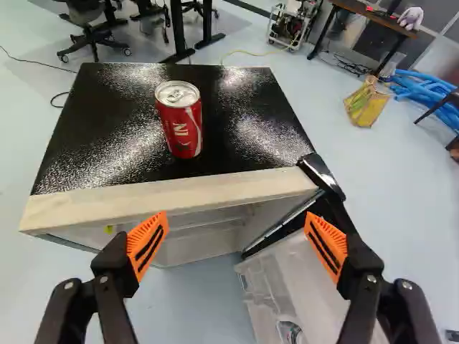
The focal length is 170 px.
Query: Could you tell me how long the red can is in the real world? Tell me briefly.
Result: The object referred to as the red can is roughly 0.114 m long.
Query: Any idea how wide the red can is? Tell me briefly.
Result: The real width of the red can is roughly 0.055 m.
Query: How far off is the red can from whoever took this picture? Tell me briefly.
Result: Looking through the camera, the red can is about 0.228 m away.
